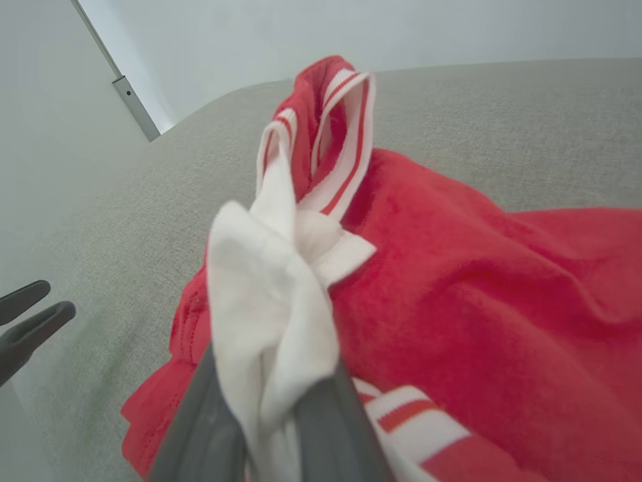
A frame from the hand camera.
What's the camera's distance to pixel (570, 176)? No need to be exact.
About 17 cm from the camera.
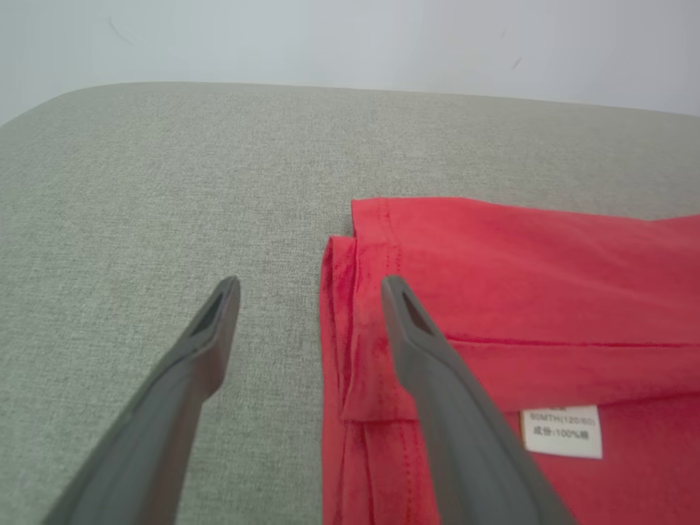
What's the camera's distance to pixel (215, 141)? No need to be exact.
About 25 cm from the camera.
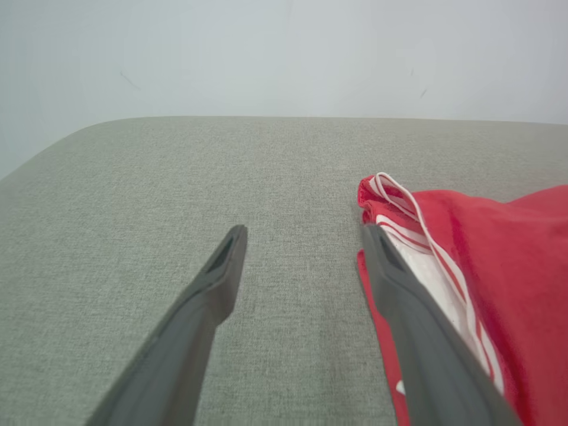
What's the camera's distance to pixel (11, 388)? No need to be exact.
About 15 cm from the camera.
